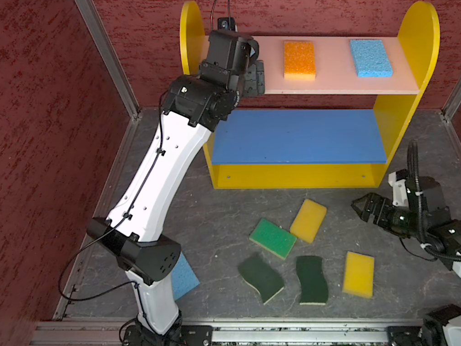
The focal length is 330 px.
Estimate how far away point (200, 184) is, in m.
1.037
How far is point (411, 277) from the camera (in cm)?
86.0
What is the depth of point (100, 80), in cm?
105.2
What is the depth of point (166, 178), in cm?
45.8
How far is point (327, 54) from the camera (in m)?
0.782
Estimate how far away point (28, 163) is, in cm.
74.7
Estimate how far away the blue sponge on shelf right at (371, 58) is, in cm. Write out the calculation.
Actual size ~ 8.3 cm
Edge pixels: (353, 58), (389, 58)
Size in the image = 389 - 353 = 36 px
Distance from the camera = focal length * actual size / size in the image = 330 * 8.3 / 36 = 76.1 cm
